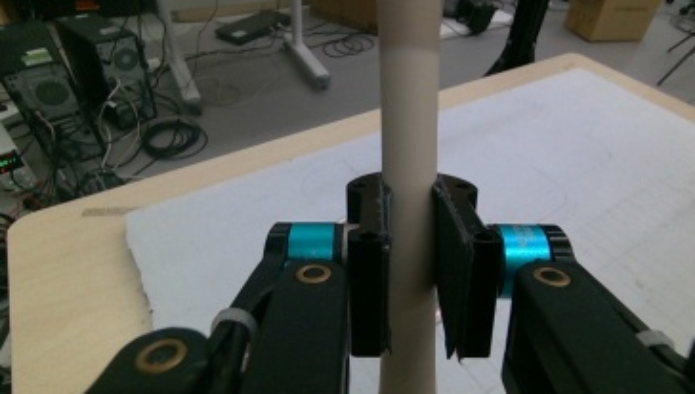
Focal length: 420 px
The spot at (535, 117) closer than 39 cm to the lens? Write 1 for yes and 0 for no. 0
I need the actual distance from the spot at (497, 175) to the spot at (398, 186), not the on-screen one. 0.453 m
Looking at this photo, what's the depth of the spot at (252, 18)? 2.403 m
